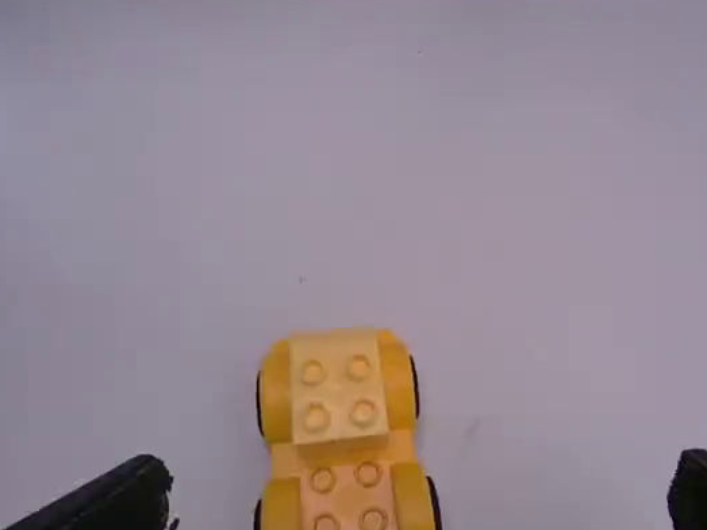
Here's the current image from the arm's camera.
How far should the end effector advance along its axis to be level with the pale block?
Answer:
About 8.0 cm.
How much do the fingers need to go left or right to get in line with the pale block?
Answer:
Left 2.9 cm.
